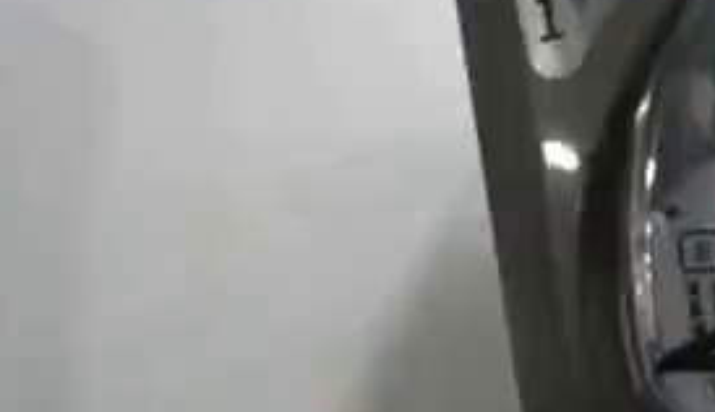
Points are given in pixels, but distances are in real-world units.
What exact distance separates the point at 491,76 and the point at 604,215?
0.426 feet

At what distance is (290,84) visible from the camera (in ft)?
4.73

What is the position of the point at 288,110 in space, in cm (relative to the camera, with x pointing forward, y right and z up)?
(143.3, -10.0, 14.5)

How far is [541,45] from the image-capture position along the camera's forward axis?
58.6cm

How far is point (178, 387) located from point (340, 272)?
0.31 m

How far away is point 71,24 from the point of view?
1581 millimetres

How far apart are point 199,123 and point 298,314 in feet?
1.15

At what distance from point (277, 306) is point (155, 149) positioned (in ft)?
1.09

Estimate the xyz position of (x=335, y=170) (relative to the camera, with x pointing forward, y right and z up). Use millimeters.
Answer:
(1388, -28, 52)

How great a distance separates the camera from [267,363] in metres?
1.36

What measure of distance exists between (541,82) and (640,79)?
66 millimetres

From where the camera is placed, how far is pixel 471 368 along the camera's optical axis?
1.26 m

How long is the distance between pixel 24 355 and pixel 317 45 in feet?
2.24

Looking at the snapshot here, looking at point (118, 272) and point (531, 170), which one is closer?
point (531, 170)

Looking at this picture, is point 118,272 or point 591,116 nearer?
point 591,116

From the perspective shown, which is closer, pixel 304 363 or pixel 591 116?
pixel 591 116

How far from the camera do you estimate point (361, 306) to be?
52.37 inches

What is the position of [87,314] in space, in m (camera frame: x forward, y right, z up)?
(1.465, -0.421, -0.178)

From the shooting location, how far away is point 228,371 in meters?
1.37

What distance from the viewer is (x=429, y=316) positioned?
1.29 metres

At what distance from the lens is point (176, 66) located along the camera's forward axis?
1508 mm
